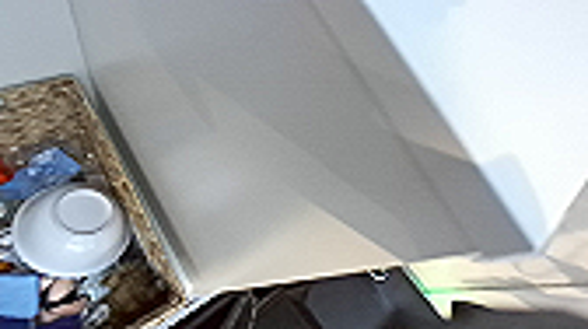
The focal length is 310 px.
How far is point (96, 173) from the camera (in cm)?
64.4
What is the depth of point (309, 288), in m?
0.620
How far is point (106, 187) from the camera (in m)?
0.628
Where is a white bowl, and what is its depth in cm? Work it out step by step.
Position in the image: (71, 229)
Endpoints: (70, 187), (70, 274)
Apparent size = 274 − 187 = 87 px
True size ≈ 15.6 cm
Depth = focal length × true size / apparent size = 310 × 15.6 / 87 = 55.6 cm
